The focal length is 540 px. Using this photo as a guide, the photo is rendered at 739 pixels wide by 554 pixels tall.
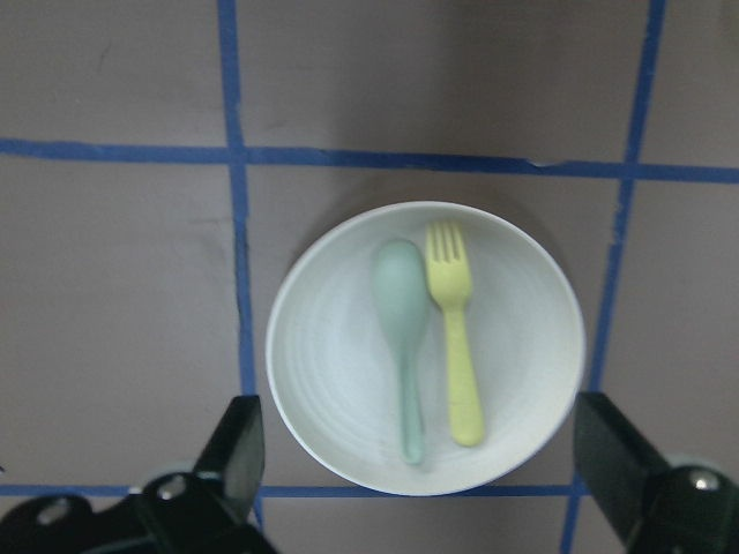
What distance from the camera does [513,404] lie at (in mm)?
373

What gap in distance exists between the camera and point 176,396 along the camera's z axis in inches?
14.45

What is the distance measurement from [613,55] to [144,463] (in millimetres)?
406

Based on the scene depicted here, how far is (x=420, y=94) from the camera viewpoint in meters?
0.313

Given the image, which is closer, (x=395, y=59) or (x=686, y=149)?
(x=395, y=59)

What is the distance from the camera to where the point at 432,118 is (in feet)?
1.045

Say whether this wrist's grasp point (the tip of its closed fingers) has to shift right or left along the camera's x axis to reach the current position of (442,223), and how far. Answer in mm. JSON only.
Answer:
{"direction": "right", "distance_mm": 27}

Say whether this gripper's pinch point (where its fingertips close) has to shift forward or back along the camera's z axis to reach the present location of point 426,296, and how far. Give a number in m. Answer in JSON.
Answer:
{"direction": "forward", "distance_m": 0.187}

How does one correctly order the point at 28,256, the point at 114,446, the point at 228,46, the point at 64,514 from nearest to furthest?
the point at 64,514 < the point at 228,46 < the point at 28,256 < the point at 114,446

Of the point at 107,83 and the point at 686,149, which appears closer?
the point at 107,83

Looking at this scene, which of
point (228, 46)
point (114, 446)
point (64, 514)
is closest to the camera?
point (64, 514)

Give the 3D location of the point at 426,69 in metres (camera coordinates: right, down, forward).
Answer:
(0.027, -0.118, 0.309)

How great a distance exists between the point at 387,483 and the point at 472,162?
8.66 inches

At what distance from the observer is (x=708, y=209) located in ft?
1.139

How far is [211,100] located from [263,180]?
0.053 m

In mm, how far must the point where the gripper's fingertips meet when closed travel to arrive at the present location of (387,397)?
216

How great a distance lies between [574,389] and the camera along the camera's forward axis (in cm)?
34.7

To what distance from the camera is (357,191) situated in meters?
0.330

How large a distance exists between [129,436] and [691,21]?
17.43 inches

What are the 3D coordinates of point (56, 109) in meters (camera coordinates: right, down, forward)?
(-0.182, -0.094, 0.304)

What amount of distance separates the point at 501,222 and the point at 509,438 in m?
0.155

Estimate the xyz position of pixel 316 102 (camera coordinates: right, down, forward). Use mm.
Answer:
(-36, -100, 311)

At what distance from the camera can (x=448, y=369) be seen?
0.356 m

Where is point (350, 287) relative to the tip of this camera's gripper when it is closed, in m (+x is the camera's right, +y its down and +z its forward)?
(-0.030, -0.030, 0.191)

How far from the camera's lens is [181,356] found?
1.173 feet

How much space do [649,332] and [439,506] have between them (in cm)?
20.1

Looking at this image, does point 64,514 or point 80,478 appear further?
point 80,478
